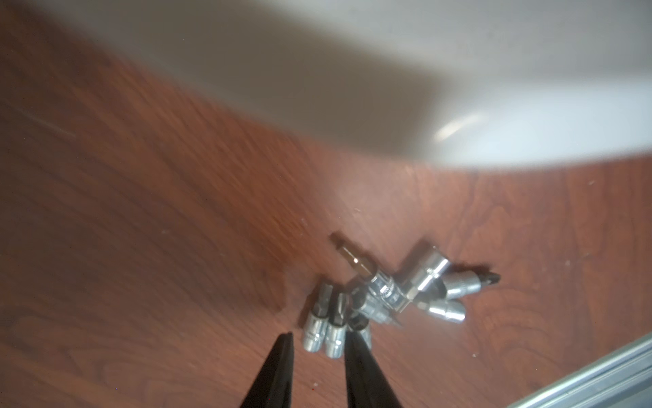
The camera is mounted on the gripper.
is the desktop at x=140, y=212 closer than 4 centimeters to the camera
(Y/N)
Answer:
N
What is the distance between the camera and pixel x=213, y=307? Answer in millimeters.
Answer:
About 105 millimeters from the camera.
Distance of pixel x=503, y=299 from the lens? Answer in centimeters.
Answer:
About 13.0 centimeters from the camera.
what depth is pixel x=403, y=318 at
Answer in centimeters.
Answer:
Approximately 12.6 centimeters.
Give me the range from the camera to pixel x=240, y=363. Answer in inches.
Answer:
Approximately 4.8 inches.
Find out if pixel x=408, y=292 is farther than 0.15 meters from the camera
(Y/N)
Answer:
N
